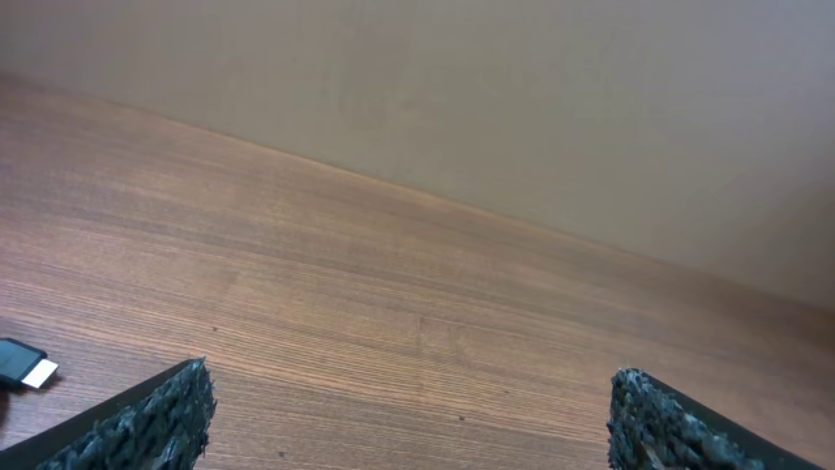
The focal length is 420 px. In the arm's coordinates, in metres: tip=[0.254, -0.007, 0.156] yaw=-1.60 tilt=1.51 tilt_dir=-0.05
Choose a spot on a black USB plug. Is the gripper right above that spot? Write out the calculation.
Black USB plug: at (28, 370)
Spot straight below the gripper: below the image
Gap right in the image ≈ -0.174 m
Gap up in the image ≈ 0.098 m
Image right, in the arm's axes = (cos(yaw), sin(yaw)) = (cos(-1.60), sin(-1.60)) = (-0.029, -1.000)
Image up, in the arm's axes = (-sin(yaw), cos(yaw)) = (1.000, -0.029)
Move = gap right × image right + gap up × image up = -0.174 × (-0.029, -1.000) + 0.098 × (1.000, -0.029) = (0.103, 0.171) m
Target = tip + move = (0.254, -0.007) + (0.103, 0.171) = (0.357, 0.164) m
Length of the move = √(0.103² + 0.171²) = 0.200 m
Lined up (within 0.02 m)? 0.200 ≥ 0.02, so no
